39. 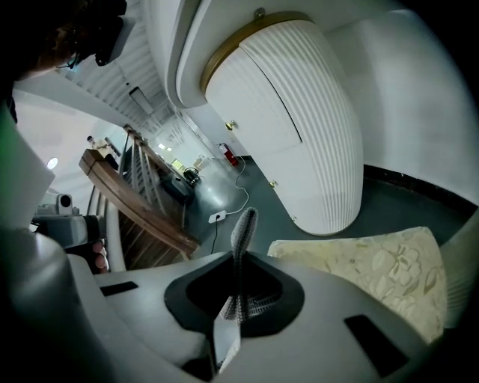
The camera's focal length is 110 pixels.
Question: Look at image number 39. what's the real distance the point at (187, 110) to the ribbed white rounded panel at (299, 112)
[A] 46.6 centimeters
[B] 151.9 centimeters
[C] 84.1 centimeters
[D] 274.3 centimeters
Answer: [D] 274.3 centimeters

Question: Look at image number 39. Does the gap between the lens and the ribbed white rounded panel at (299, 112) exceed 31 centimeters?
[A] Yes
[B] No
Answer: [B] No

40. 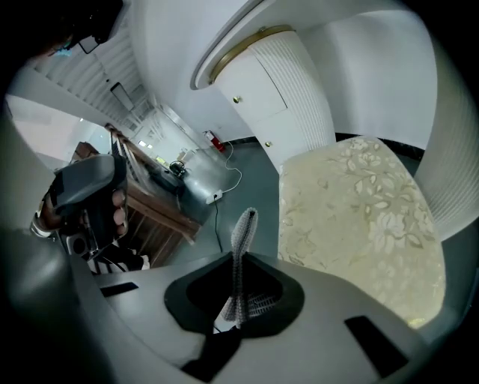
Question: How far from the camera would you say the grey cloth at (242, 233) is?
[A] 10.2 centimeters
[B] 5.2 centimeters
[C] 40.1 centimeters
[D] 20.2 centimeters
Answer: [A] 10.2 centimeters

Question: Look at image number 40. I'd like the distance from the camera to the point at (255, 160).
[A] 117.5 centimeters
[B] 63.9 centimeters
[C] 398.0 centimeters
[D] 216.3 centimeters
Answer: [A] 117.5 centimeters

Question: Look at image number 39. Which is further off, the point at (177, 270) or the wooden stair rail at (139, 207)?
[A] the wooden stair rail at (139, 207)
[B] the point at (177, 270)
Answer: [A] the wooden stair rail at (139, 207)

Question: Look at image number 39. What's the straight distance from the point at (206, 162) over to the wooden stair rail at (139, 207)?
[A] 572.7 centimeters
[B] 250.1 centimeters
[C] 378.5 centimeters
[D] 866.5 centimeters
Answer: [C] 378.5 centimeters

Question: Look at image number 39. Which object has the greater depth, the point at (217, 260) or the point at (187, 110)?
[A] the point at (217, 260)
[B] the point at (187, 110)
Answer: [B] the point at (187, 110)

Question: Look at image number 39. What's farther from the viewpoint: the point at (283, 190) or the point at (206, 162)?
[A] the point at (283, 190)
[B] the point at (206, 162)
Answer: [B] the point at (206, 162)

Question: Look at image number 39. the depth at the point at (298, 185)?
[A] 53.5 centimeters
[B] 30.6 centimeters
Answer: [B] 30.6 centimeters

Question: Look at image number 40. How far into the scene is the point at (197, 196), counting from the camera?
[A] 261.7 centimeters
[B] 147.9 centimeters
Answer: [B] 147.9 centimeters

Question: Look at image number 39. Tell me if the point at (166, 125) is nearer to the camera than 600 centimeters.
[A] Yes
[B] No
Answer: [A] Yes

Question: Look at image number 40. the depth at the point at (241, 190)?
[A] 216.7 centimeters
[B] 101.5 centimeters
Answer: [B] 101.5 centimeters

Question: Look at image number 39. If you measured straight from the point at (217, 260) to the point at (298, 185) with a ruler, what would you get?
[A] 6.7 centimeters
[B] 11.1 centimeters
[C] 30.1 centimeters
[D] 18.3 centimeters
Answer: [C] 30.1 centimeters

